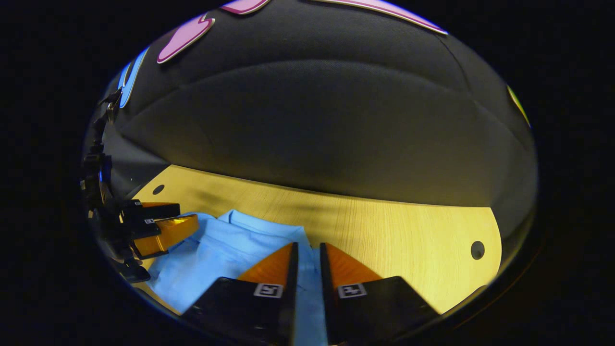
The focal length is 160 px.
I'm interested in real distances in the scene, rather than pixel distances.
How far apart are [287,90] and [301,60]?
39 millimetres

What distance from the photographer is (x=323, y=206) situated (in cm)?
26.6

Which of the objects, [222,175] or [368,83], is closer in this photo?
[368,83]

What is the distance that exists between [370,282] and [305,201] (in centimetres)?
22.3

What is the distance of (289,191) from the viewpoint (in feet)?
0.988

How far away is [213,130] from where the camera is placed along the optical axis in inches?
7.76

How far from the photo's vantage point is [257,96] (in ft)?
0.454

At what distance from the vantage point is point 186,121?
0.183 m

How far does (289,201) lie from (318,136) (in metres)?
0.156

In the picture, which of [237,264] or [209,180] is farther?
[209,180]

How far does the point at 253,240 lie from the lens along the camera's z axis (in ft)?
0.660

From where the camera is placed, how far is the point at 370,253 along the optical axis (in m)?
0.182

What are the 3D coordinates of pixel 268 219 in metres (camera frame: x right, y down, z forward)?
(-0.067, 0.082, 0.247)

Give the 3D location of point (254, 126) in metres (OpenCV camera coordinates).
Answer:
(-0.069, -0.072, 0.178)

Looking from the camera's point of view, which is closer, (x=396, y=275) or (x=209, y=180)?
(x=396, y=275)

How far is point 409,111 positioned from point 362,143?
0.071 metres

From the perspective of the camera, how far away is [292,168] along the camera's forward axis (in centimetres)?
24.2

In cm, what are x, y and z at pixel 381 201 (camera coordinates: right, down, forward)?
(13.8, 5.2, 26.4)

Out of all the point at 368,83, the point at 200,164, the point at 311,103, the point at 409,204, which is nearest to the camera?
the point at 368,83

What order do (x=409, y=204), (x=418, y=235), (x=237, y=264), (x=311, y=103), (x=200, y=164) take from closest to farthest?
(x=311, y=103) < (x=237, y=264) < (x=418, y=235) < (x=409, y=204) < (x=200, y=164)

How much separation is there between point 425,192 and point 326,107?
0.755 ft

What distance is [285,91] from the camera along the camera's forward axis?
0.424 feet

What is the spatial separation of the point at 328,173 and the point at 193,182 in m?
0.361
